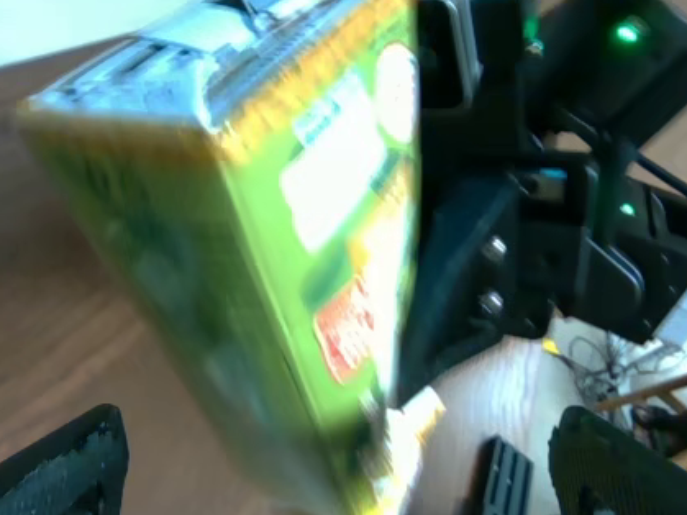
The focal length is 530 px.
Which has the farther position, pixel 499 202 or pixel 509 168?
pixel 509 168

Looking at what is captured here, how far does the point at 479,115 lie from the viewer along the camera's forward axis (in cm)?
17.9

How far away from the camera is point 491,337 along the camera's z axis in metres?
0.18

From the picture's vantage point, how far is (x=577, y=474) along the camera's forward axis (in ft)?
0.29

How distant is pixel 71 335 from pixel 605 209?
44.6 cm

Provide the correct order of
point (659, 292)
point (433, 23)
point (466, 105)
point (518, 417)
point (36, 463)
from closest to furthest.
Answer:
point (36, 463) → point (433, 23) → point (466, 105) → point (659, 292) → point (518, 417)

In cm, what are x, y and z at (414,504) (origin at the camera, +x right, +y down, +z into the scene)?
(7.3, 25.8, 56.1)

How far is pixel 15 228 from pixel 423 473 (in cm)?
49.2

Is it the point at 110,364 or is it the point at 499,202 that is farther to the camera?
the point at 110,364

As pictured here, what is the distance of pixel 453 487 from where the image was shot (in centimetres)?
60.2

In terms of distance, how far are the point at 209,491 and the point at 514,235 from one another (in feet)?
1.28

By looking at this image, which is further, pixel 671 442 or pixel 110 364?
pixel 671 442

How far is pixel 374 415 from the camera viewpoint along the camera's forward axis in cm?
13.0

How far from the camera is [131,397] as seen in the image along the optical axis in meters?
0.47

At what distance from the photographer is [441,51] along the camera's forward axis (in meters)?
0.16

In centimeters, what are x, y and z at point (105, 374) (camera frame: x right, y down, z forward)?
(-21.2, 10.4, 47.0)

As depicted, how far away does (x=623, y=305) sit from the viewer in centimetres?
24.4

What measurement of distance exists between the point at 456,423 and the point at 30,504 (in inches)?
25.54

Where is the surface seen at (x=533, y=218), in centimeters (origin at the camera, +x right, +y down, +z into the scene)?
(6.7, -1.4, 18.8)

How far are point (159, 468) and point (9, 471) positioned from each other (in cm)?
42.5

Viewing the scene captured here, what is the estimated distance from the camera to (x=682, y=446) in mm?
1711

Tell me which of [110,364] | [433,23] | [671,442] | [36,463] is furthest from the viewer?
[671,442]
